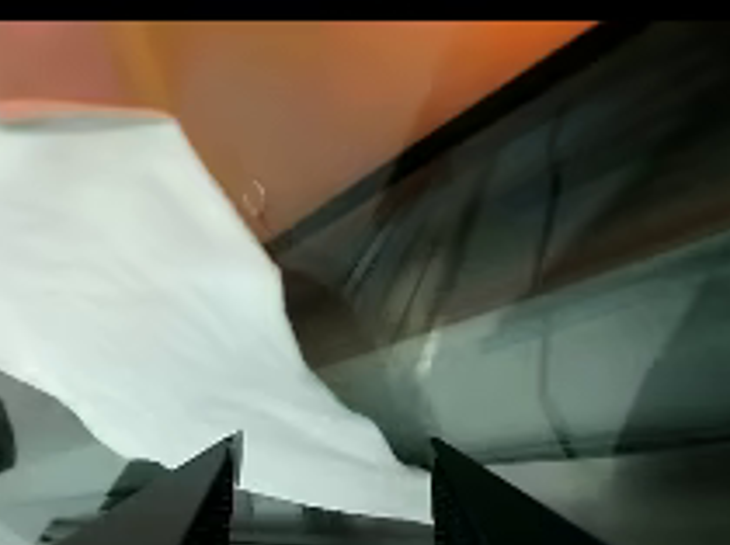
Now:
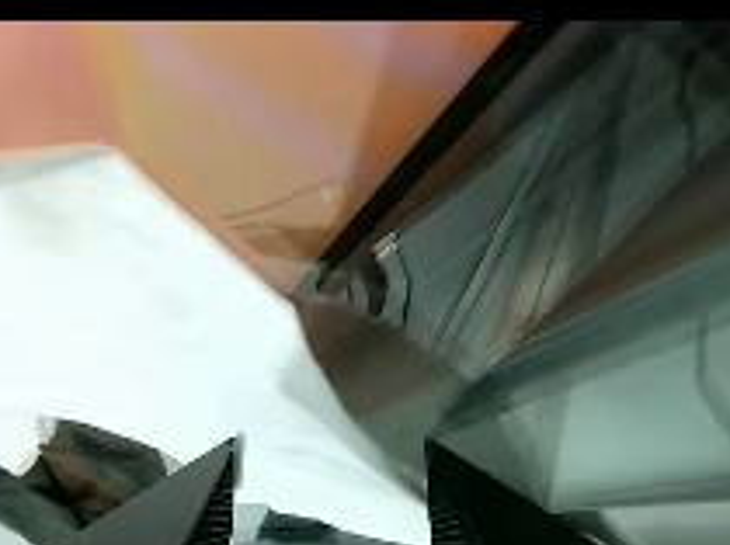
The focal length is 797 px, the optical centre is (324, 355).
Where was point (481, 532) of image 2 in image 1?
on the gripper
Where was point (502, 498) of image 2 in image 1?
on the gripper
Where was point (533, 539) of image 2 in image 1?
on the gripper
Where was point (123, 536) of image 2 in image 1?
on the gripper
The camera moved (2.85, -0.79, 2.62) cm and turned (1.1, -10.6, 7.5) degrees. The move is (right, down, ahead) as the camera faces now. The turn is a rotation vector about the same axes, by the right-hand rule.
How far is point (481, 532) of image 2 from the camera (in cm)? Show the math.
Same point in image 1: it moves with the camera, so can't triangulate
Depth by eye ~ 15.1 cm
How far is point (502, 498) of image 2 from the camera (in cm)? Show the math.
Same point in image 1: it moves with the camera, so can't triangulate
Depth by eye ~ 15.9 cm
